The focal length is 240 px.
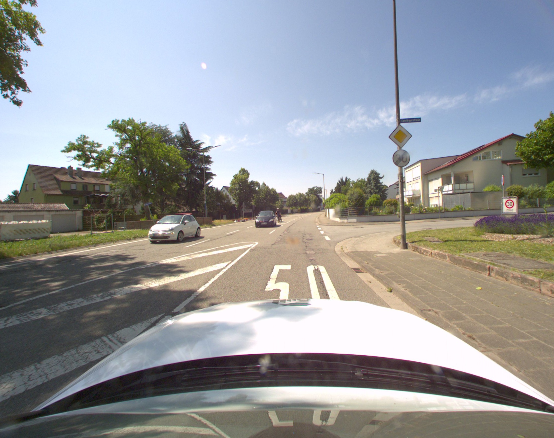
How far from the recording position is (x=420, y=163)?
39.9 metres

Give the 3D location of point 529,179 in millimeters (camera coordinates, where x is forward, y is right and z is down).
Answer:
(28706, 32702, -5071)

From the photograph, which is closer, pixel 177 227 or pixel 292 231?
pixel 177 227

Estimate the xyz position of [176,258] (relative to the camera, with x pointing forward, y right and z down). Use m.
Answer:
(8.20, -3.37, 1.32)

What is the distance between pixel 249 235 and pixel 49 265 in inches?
362

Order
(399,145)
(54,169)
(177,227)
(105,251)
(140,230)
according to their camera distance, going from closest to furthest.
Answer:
(399,145)
(105,251)
(177,227)
(140,230)
(54,169)

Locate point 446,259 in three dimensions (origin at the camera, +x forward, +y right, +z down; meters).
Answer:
(5.76, 4.27, 1.00)

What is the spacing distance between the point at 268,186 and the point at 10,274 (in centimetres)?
5767

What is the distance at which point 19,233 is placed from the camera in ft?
47.3

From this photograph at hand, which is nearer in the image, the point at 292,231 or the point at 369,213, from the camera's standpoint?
the point at 292,231

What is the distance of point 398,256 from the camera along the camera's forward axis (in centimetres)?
686

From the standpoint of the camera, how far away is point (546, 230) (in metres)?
6.32

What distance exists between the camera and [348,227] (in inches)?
694

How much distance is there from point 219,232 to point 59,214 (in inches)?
960

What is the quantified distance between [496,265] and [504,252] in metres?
1.55

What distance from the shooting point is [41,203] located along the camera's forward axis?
142 feet

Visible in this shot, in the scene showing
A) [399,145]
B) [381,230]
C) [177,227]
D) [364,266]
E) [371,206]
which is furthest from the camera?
[371,206]

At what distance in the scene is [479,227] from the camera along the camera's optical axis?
8.41 metres

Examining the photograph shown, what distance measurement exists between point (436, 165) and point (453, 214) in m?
21.6

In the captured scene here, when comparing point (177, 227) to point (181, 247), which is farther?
point (177, 227)

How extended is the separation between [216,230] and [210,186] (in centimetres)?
2897

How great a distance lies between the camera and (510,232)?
24.8ft

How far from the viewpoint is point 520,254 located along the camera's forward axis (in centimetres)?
507
